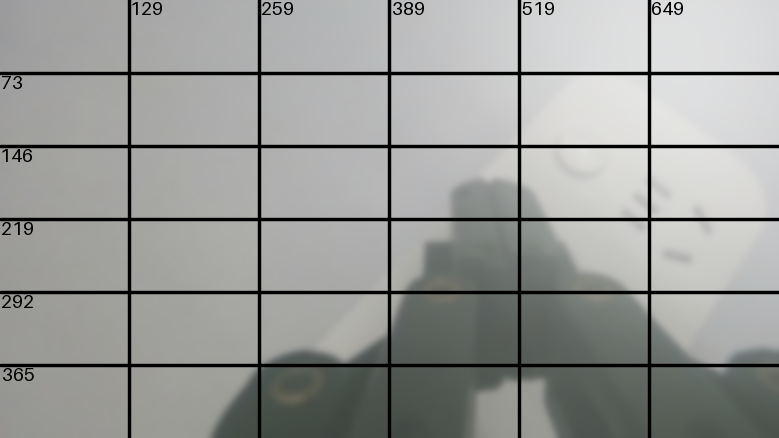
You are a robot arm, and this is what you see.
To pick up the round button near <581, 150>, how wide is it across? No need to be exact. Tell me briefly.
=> For the round button near <581, 150>, the width is 14mm.
